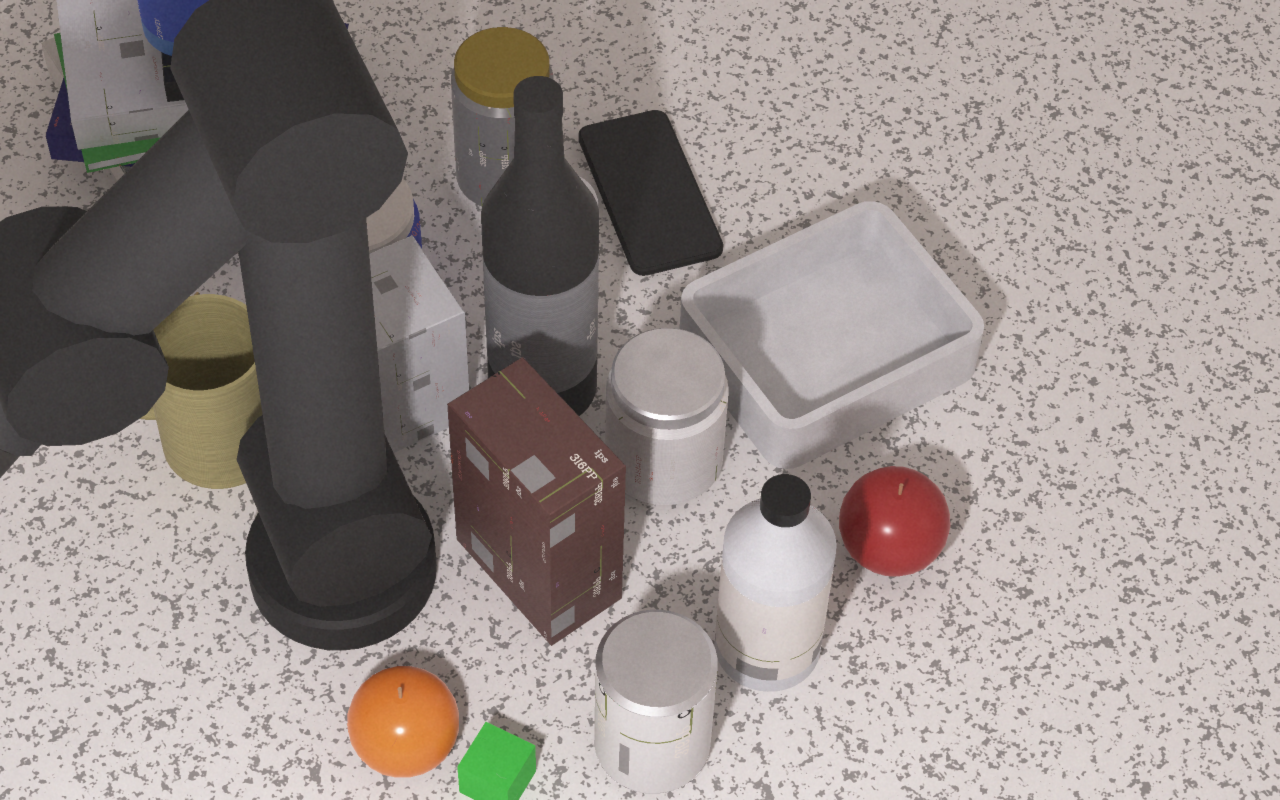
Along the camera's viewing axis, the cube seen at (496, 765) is 1.60 meters out.
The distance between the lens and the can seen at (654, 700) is 1.54 meters.
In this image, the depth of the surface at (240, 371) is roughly 1.77 meters.
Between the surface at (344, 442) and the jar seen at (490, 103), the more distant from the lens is the jar seen at (490, 103).
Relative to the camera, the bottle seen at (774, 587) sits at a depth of 1.57 meters.
